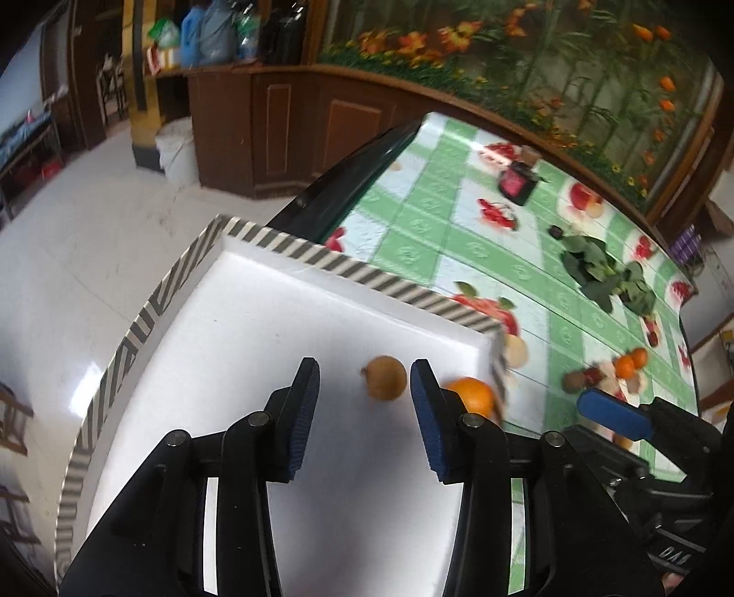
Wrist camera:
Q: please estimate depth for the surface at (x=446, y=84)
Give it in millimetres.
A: around 868 millimeters
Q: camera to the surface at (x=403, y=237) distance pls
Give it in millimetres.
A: around 278 millimeters
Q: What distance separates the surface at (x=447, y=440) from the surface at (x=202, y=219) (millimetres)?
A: around 1537 millimeters
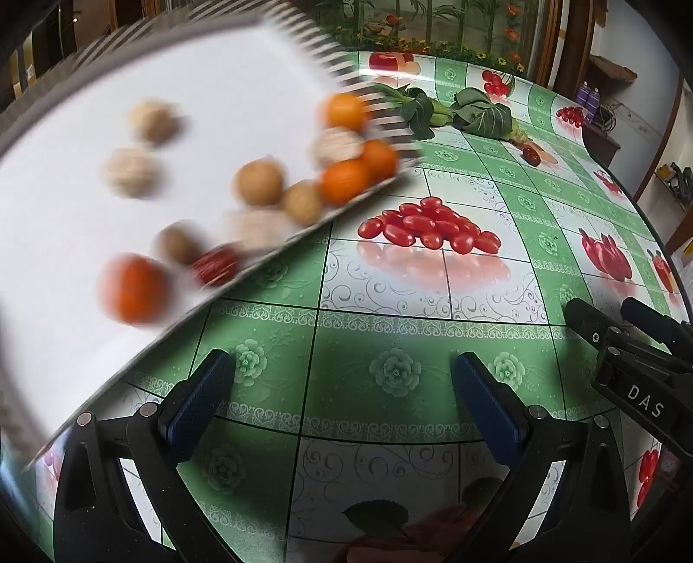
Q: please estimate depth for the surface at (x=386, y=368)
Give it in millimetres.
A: around 114 millimeters
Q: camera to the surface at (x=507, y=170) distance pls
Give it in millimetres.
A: around 222 millimeters
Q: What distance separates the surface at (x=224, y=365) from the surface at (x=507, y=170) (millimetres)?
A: around 294 millimeters
